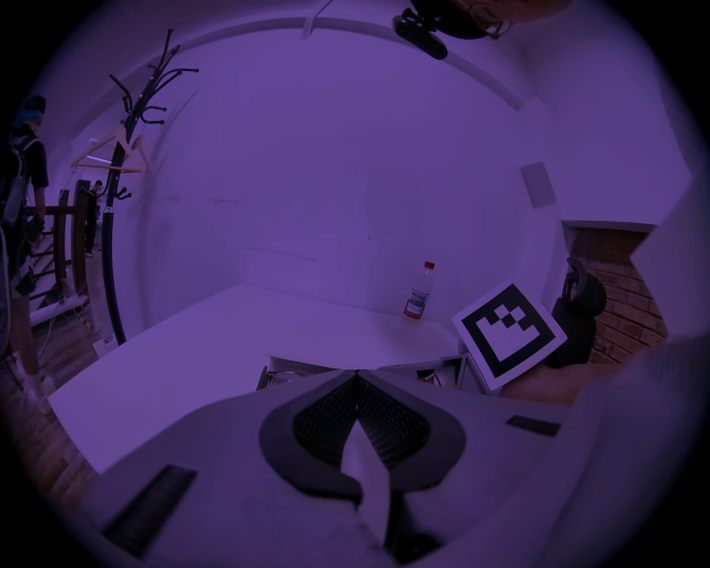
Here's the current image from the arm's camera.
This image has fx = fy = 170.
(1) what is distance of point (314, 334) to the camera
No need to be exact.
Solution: 0.40 metres
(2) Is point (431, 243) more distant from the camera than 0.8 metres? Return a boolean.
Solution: false
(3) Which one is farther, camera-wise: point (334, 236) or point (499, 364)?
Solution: point (334, 236)
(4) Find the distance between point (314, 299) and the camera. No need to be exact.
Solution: 0.61 metres
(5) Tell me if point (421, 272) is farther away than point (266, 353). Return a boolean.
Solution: true
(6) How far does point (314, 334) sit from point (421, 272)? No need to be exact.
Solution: 0.39 metres
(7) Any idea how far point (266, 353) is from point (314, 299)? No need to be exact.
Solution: 0.34 metres
